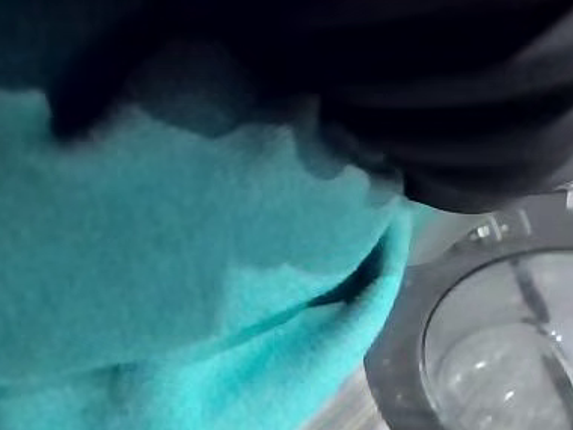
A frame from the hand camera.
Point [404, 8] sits seven centimetres from the camera.
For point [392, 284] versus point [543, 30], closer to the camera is point [543, 30].
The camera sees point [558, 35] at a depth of seven centimetres.
